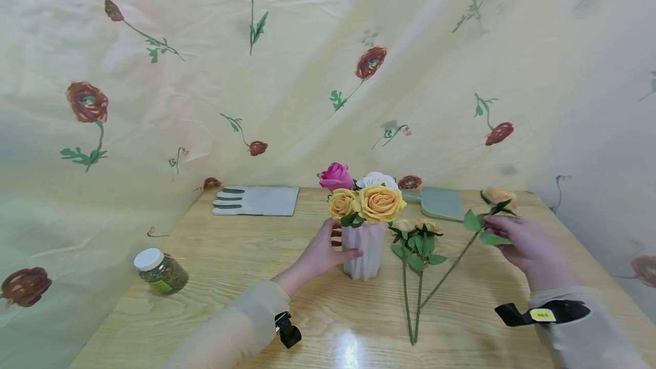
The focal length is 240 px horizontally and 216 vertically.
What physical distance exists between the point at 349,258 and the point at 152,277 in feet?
1.270

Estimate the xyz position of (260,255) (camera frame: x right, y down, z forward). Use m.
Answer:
(-0.142, 0.188, 0.580)

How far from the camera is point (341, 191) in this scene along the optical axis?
35.5 cm

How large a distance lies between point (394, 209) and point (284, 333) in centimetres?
27.8

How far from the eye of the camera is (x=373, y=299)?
0.477 m

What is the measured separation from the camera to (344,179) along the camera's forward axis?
367 mm

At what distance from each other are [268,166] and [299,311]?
1.432ft

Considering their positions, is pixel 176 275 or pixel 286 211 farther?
pixel 286 211

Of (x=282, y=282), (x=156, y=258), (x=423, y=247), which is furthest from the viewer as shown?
(x=423, y=247)

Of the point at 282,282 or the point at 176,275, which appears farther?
the point at 176,275

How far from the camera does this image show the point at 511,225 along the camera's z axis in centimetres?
39.6

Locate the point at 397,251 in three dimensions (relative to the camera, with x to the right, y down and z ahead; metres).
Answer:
(0.177, 0.169, 0.553)

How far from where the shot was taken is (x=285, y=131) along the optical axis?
0.636m

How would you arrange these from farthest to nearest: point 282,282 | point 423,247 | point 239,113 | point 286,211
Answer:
1. point 286,211
2. point 239,113
3. point 423,247
4. point 282,282

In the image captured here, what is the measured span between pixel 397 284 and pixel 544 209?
47.7 centimetres

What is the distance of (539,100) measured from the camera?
530mm

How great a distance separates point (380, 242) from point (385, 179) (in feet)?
0.451

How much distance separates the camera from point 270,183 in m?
0.776

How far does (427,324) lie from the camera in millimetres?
436

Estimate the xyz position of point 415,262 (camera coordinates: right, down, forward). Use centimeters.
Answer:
(20.5, 18.3, 51.8)

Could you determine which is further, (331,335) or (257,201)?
(257,201)

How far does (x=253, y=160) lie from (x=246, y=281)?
0.365m

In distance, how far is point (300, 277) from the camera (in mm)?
401
